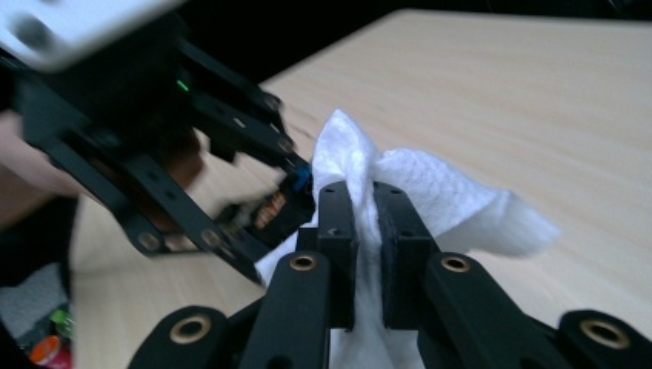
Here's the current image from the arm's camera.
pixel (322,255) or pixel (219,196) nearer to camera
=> Pixel (322,255).
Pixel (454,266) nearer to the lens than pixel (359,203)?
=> Yes.
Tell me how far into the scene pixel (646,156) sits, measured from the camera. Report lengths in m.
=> 0.228 m.
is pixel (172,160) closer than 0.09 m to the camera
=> No.
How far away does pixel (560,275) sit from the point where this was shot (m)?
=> 0.186 m.
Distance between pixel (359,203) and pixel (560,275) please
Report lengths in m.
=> 0.158 m.
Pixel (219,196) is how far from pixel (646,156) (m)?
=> 0.344 m.
